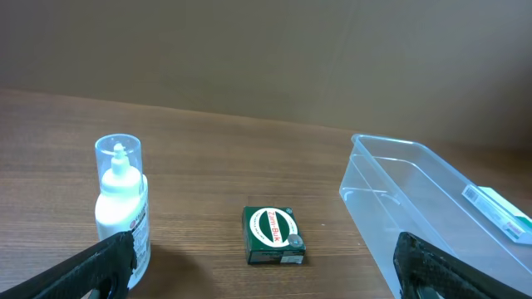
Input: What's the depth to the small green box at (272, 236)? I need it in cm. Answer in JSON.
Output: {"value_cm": 29.5}
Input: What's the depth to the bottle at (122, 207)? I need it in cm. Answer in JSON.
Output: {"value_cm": 19.6}
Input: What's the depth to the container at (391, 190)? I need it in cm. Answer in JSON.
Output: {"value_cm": 30.5}
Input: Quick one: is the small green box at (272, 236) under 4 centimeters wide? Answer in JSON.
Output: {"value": false}
